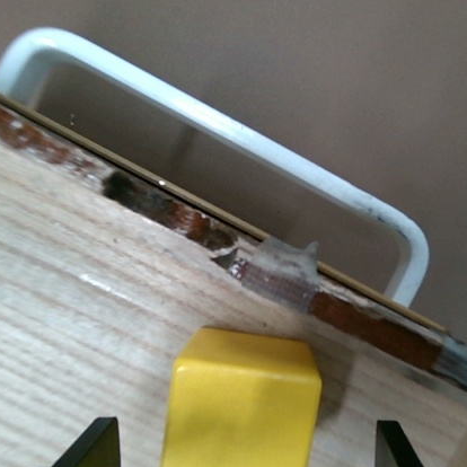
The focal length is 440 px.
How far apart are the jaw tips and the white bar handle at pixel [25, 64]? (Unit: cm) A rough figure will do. Close to 15 cm.
